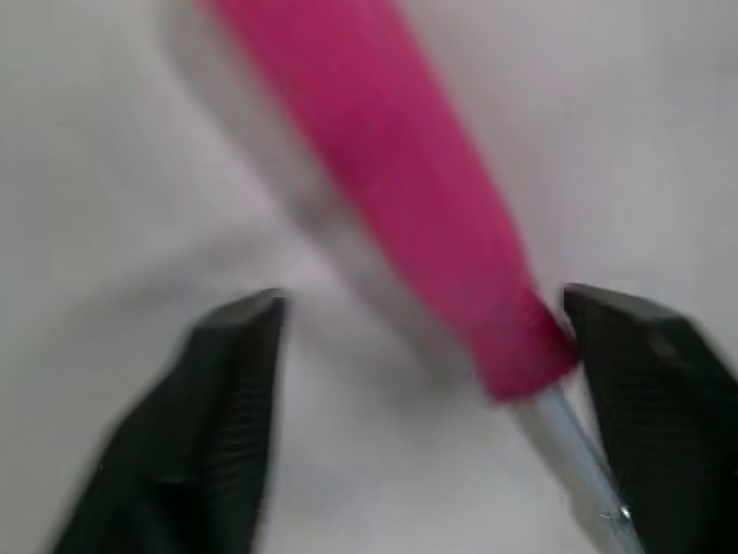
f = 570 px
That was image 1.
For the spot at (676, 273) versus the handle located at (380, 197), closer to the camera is the handle located at (380, 197).
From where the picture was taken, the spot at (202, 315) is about 102 millimetres away.
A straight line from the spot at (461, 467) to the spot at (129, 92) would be 96 millimetres long.
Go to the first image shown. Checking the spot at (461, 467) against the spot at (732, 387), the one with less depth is the spot at (732, 387).
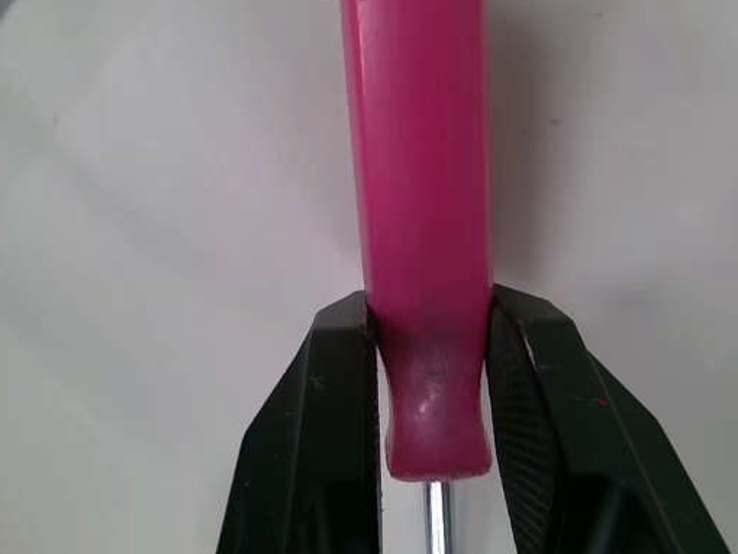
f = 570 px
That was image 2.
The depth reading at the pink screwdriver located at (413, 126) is 78 millimetres.
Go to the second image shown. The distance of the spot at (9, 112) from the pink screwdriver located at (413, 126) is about 83 millimetres.
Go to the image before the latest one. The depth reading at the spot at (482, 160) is 92 millimetres.
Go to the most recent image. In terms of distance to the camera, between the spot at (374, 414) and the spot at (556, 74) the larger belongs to the spot at (556, 74).
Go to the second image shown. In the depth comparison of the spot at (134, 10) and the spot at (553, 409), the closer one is the spot at (553, 409).
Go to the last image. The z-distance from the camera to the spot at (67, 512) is 132 millimetres.
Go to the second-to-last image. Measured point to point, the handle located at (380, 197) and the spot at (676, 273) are 64 millimetres apart.
